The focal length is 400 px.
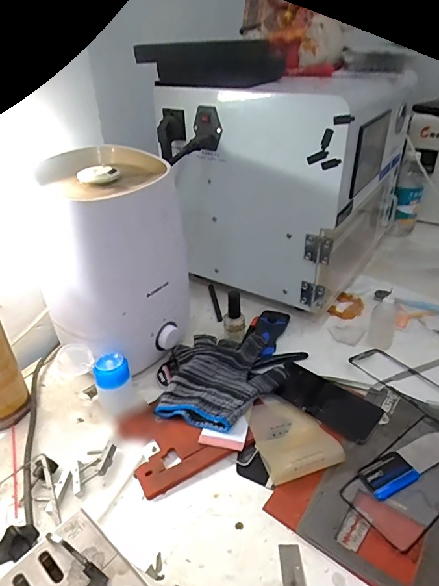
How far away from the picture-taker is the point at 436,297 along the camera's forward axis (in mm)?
716

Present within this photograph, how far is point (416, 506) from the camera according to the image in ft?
1.254

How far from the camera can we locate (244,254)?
2.131 feet

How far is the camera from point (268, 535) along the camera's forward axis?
1.238ft

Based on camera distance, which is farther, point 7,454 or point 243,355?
point 243,355

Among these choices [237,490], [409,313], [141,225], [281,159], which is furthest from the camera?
[409,313]

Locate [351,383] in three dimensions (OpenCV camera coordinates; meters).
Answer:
(0.167, 0.115, 0.514)

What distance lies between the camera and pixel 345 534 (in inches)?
14.49

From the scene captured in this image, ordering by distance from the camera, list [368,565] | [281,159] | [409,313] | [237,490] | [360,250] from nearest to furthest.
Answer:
[368,565] → [237,490] → [281,159] → [409,313] → [360,250]

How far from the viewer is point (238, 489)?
414mm

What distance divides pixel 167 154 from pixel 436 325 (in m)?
0.481

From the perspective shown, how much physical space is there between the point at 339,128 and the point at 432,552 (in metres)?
0.440

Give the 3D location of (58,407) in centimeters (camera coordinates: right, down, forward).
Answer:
(-20.4, 14.5, 51.1)

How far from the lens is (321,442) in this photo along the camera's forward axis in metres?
0.434

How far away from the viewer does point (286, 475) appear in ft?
1.328

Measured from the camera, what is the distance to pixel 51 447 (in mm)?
456

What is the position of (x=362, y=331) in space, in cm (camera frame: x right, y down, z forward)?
(21.2, 5.7, 59.8)

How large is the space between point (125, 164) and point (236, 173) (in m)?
0.161

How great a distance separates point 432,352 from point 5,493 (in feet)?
1.815

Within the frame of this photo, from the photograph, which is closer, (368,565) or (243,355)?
(368,565)

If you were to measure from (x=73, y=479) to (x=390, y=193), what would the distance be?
733 millimetres

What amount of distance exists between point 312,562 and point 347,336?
320 millimetres
